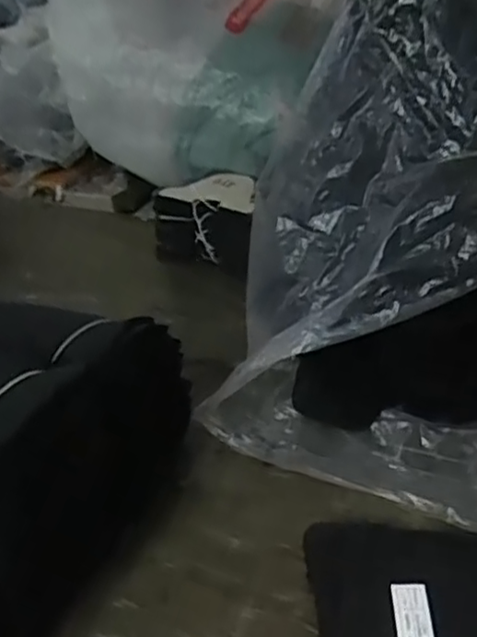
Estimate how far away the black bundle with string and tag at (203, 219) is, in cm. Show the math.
Edges: (239, 174), (240, 277)
True size ≈ 12.1 cm
Apparent size = sqrt((240 - 239)^2 + (277 - 174)^2) = 103 px
Focal length ≈ 650 px
Distance = focal length * true size / apparent size = 650 * 12.1 / 103 = 76.4 cm
